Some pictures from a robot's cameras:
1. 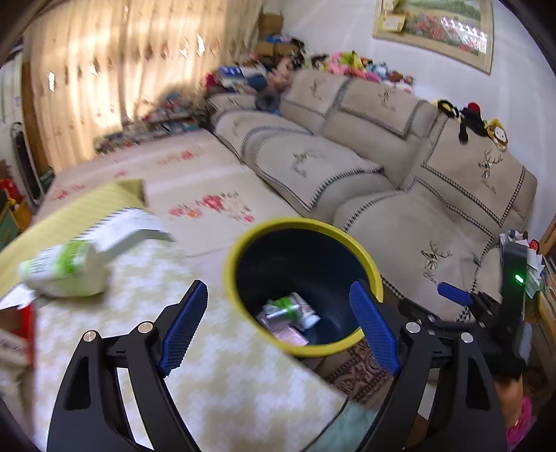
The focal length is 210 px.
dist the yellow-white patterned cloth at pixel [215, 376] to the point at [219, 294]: 0.09 meters
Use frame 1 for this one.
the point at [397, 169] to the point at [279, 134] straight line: 0.76 meters
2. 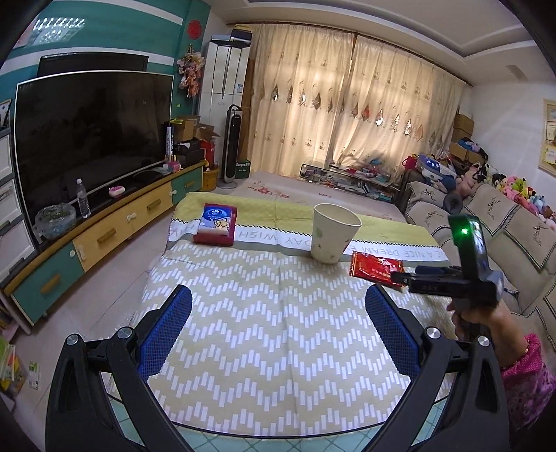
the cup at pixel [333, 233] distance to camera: 0.31 meters
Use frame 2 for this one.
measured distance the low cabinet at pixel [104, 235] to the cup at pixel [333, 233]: 1.32 meters
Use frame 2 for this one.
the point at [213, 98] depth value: 2.05 meters
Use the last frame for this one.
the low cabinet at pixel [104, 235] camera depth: 0.99 meters
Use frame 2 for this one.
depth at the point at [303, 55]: 2.04 meters
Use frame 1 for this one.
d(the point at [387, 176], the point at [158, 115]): 2.26 meters
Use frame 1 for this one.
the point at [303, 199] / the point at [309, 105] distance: 1.04 meters
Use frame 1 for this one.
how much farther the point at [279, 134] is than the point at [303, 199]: 0.29 meters
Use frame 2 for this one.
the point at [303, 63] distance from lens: 2.10 meters
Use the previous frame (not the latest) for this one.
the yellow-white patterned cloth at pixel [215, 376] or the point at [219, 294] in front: the yellow-white patterned cloth at pixel [215, 376]
